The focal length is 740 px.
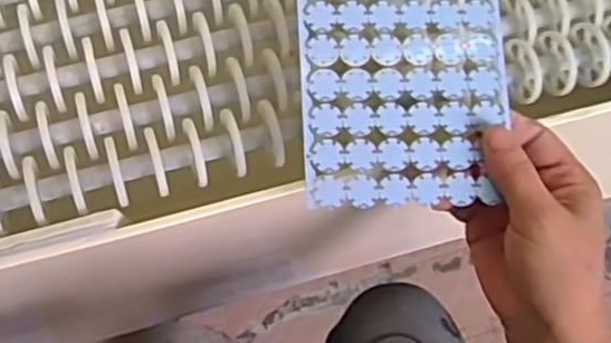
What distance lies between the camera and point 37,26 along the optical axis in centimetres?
45.2

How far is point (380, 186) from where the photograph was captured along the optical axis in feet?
1.342

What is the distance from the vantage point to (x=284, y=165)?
44.3 centimetres

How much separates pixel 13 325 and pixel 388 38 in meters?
0.434

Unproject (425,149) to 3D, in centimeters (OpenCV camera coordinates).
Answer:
(6.4, -1.3, 41.7)

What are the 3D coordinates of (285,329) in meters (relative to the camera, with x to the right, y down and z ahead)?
(-0.040, 0.277, 1.311)

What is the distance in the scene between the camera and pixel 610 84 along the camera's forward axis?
510 millimetres

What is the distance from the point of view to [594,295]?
15.67 inches

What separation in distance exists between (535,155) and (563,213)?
42mm

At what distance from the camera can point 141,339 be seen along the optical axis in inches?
49.75

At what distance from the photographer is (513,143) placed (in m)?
0.415

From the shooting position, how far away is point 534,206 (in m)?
0.399

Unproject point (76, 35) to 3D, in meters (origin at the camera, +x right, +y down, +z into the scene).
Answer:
(-0.145, -0.086, 0.454)

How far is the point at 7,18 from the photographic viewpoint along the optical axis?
0.458 meters

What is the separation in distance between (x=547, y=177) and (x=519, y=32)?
121mm
